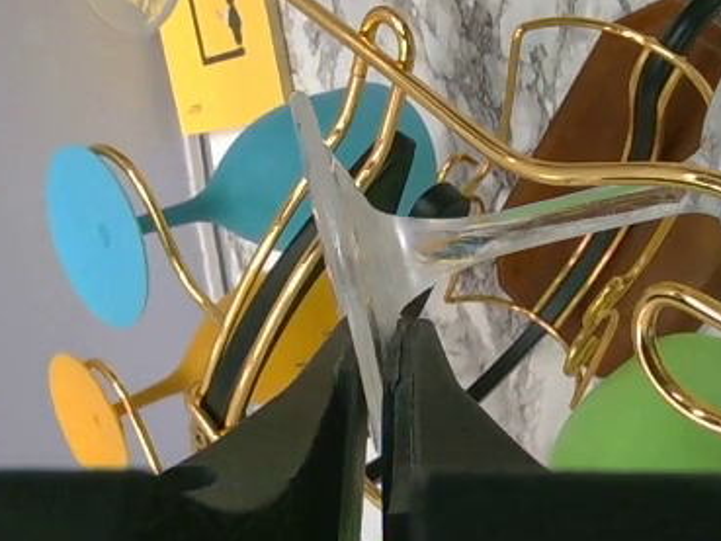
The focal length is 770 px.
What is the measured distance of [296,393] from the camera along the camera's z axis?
0.343 feet

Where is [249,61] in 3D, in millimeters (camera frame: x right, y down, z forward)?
(-88, -167, 613)

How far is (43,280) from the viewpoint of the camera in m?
0.662

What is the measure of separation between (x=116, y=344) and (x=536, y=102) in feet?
1.475

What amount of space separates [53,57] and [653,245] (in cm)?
50.3

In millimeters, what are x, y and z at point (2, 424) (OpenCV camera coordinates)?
(-291, 126, 653)

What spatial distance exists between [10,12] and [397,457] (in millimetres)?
643

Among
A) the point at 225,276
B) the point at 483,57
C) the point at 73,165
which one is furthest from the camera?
the point at 225,276

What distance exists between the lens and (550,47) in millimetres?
441

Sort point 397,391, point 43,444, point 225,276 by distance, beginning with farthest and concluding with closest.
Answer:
point 225,276 > point 43,444 > point 397,391

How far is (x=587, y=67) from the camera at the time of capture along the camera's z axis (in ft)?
1.372

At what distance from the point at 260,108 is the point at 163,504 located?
606 millimetres

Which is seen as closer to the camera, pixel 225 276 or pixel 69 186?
pixel 69 186

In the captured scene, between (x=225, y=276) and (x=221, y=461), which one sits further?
(x=225, y=276)

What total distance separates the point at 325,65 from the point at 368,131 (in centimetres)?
22.5

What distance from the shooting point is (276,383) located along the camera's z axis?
264mm

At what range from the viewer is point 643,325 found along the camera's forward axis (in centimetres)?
14.8

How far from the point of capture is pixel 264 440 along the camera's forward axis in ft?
0.293

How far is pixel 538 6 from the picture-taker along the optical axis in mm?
438

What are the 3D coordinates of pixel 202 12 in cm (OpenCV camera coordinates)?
(-13.0, -21.3, 63.5)

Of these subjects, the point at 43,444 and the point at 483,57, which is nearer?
the point at 483,57

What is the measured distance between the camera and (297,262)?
0.696ft

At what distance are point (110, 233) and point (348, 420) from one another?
0.754ft
